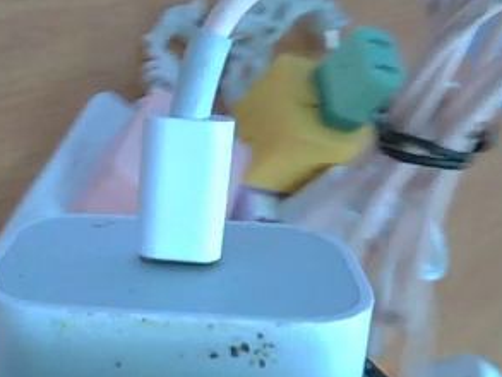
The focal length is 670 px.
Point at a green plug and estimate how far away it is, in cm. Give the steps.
Location: (358, 77)
Endpoints: (322, 115), (395, 42)
Size in pixels = √((395 - 322)² + (115 - 42)²) = 103 px
True size ≈ 5.5 cm
Depth = focal length × true size / size in pixels = 670 × 5.5 / 103 = 35.8 cm
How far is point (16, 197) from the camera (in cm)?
36.1
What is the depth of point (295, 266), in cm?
7.6
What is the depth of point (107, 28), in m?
0.457
